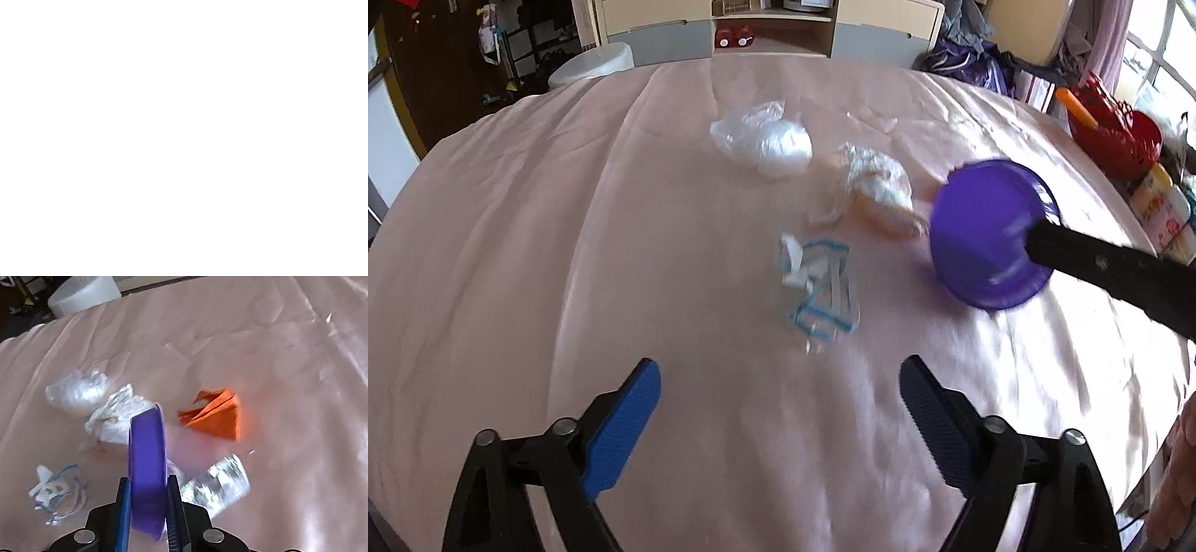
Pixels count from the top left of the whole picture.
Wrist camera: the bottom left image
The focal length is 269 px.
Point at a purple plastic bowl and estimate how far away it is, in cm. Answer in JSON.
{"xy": [146, 464], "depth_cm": 11.4}
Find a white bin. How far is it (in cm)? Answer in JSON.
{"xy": [84, 291], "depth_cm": 102.5}
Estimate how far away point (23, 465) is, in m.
0.25
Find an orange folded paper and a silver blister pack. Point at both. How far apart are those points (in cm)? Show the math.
Orange folded paper: pixel (215, 415), depth: about 16.7 cm
Silver blister pack: pixel (215, 484), depth: about 14.1 cm
Gap in the image plane: about 3.9 cm
Depth gap = 16.7 - 14.1 = 2.6 cm
Distance = sqrt(gap in the image plane^2 + depth gap^2) = sqrt(3.9^2 + 2.6^2) = 4.7 cm
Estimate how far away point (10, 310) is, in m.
2.02
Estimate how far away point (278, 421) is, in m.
0.17
